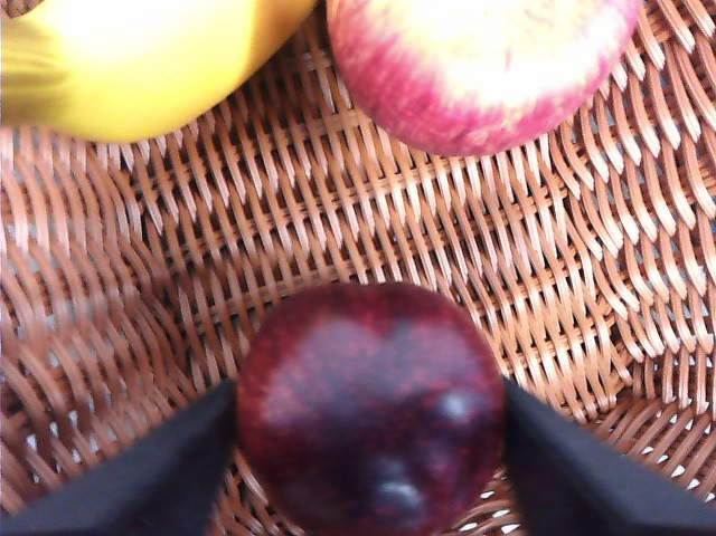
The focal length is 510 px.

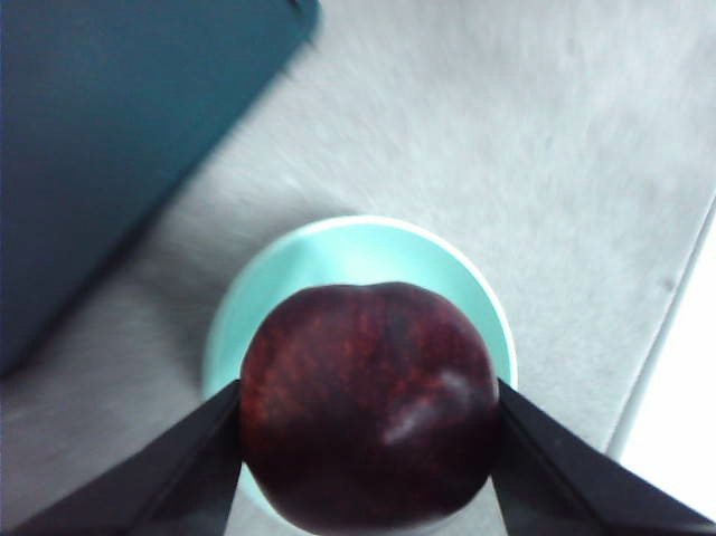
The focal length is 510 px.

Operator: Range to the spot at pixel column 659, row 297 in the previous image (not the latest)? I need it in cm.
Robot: 15.2 centimeters
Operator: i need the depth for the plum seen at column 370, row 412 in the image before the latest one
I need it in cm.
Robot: 9.7 centimeters
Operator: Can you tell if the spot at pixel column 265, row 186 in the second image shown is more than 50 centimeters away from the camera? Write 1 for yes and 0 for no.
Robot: 0
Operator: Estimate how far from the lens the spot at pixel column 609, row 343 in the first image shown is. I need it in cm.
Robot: 16.6 centimeters
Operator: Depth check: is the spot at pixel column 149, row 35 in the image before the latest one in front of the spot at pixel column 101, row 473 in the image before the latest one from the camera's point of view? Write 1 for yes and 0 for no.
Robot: 0
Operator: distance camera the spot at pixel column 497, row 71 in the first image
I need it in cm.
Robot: 10.3 centimeters
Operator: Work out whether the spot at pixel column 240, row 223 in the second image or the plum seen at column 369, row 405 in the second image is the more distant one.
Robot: the spot at pixel column 240, row 223 in the second image
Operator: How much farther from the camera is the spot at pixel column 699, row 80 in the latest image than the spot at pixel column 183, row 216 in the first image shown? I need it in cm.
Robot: 18.1 centimeters
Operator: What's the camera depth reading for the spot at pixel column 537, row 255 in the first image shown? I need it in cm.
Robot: 16.7 centimeters
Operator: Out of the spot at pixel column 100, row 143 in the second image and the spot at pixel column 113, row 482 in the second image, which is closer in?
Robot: the spot at pixel column 113, row 482 in the second image
